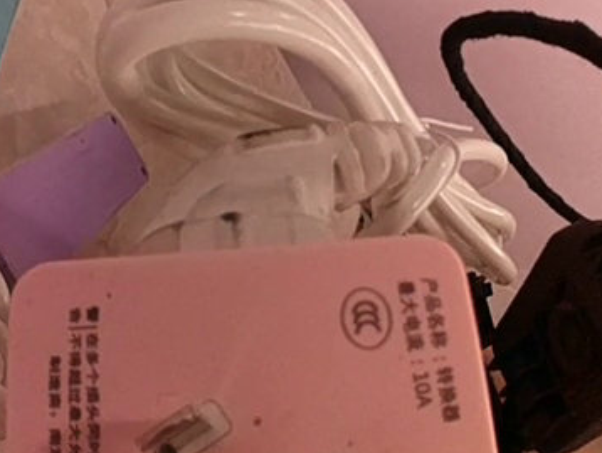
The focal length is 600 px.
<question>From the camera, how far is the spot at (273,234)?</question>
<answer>Approx. 8.6 cm</answer>
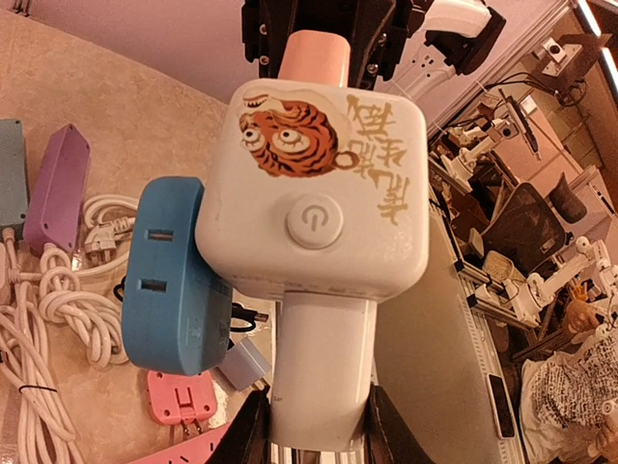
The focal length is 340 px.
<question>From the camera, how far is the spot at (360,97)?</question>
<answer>Approx. 8.7 cm</answer>
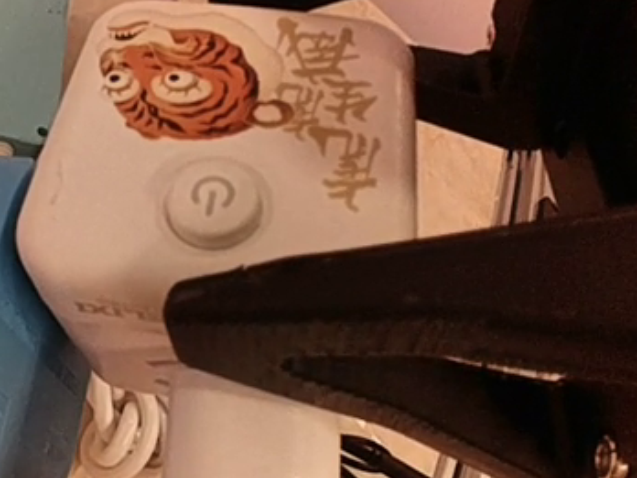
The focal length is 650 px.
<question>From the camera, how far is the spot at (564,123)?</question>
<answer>Approx. 13.1 cm</answer>
